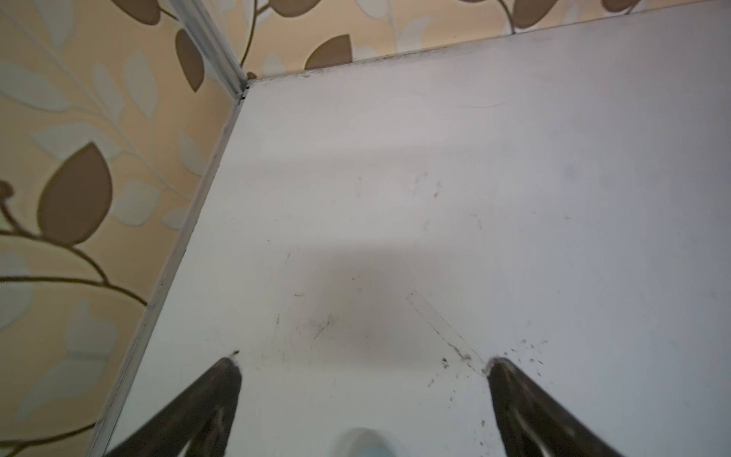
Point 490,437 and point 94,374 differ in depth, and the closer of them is point 490,437.
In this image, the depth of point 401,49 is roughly 0.456 metres.
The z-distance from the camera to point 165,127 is 0.385 metres.
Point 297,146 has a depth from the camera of 0.376 metres.
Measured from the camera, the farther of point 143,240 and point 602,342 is point 143,240.
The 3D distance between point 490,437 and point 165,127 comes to 0.527 metres.
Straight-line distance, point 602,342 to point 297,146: 0.389 metres.
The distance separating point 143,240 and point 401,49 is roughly 0.497 metres.
